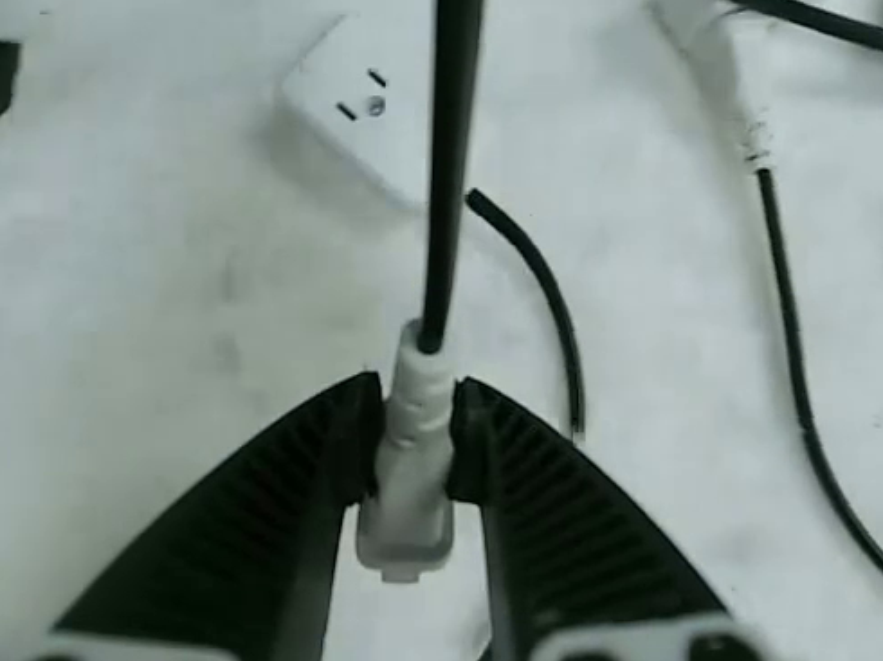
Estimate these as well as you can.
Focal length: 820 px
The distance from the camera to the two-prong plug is 5.1 inches.
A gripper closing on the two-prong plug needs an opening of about 0.5 inches.
